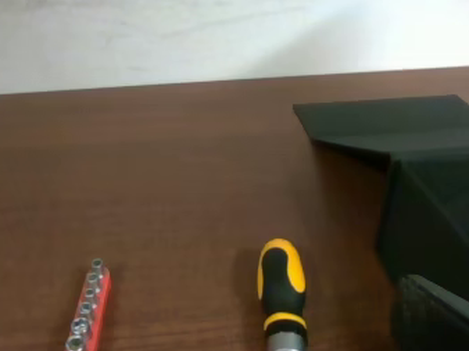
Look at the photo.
Q: How far must you still advance to be level with the socket strip?
A: ~0.107 metres
Q: What horizontal-and-vertical displacement aligns the gripper with the socket strip?
A: left 0.054 metres and down 0.147 metres
Q: How far should the hand move laterally to line up with the screwdriver?
A: right 0.064 metres
Q: How far forward until the jaws are level with the screwdriver?
A: ~0.153 metres
